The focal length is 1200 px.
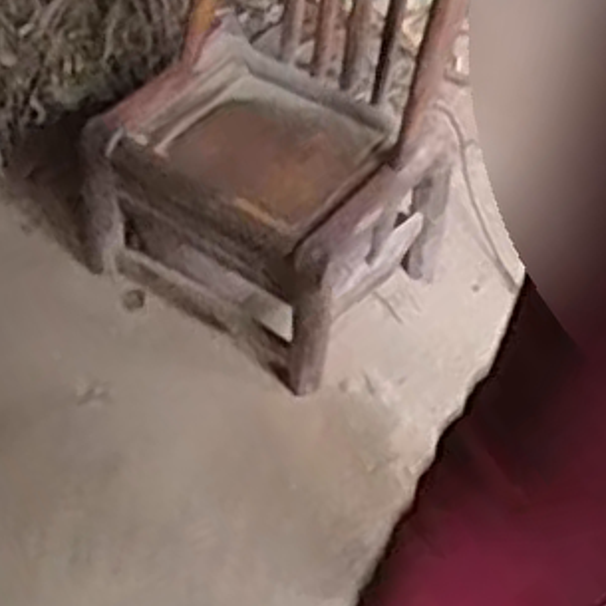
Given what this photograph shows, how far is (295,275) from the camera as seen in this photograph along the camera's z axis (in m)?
1.32

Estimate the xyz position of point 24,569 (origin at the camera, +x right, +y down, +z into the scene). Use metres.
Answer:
(-0.297, 0.284, 1.310)

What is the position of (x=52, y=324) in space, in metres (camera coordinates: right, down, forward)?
(-0.314, 0.027, 1.518)

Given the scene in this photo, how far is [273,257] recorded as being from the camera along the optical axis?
132.6 centimetres

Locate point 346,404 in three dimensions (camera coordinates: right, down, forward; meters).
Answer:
(0.054, 0.124, 1.477)

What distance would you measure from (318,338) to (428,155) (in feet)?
0.83

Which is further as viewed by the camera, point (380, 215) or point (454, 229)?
point (454, 229)

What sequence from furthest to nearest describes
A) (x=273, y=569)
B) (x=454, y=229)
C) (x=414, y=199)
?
1. (x=454, y=229)
2. (x=414, y=199)
3. (x=273, y=569)

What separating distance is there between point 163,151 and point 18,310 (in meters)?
0.29

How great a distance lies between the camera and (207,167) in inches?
58.33

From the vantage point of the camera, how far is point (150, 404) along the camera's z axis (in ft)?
4.74

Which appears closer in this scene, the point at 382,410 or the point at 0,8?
the point at 382,410

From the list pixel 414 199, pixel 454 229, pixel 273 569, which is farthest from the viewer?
pixel 454 229

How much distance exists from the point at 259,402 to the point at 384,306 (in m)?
0.20

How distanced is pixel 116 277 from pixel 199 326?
5.50 inches

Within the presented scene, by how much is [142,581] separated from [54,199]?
0.56m

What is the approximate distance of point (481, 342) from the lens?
60.70 inches

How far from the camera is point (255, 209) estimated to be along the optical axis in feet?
4.65

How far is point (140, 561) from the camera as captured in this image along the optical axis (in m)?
1.32

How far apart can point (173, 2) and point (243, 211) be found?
0.49 metres

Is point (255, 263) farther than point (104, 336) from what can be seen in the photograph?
No

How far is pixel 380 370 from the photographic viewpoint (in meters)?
1.51

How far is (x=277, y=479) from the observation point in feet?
4.56
